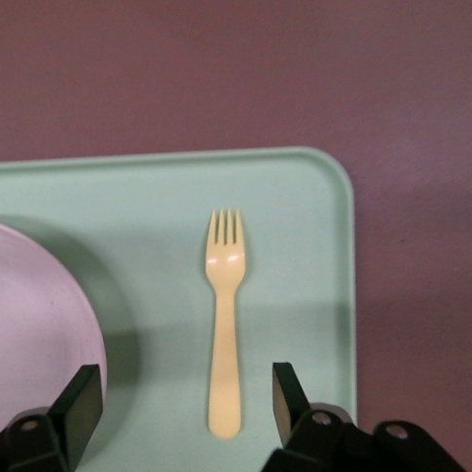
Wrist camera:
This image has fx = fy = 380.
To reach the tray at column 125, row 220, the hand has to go left.
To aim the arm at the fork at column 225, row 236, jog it 2.1 centimeters to the right and 4.9 centimeters up.
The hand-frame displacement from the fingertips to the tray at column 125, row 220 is 4.8 centimeters to the left, 5.9 centimeters up and 10.7 centimeters forward.
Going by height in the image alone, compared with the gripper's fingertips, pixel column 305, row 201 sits higher.
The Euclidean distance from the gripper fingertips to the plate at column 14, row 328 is 16.5 centimeters.
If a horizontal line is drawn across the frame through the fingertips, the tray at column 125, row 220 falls above it.
